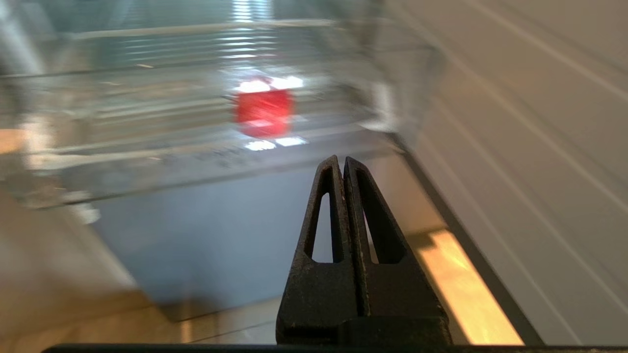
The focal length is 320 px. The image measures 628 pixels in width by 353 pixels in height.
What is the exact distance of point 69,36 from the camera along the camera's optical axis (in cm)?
47.8

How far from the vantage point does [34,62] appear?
1.479 feet

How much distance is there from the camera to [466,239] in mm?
369

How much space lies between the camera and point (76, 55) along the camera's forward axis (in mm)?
478

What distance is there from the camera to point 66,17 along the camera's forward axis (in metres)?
0.47

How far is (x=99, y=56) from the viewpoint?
1.616 feet

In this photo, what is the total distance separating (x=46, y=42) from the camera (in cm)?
46.0

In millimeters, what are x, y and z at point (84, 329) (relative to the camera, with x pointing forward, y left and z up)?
(1010, 742, -491)

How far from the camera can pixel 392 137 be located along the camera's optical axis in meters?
0.43

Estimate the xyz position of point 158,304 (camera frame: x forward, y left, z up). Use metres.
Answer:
(0.897, 0.446, -0.363)

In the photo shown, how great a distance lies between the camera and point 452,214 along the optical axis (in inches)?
15.01

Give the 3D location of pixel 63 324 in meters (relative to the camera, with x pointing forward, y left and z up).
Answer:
(0.958, 0.768, -0.451)

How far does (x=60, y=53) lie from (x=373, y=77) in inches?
18.29
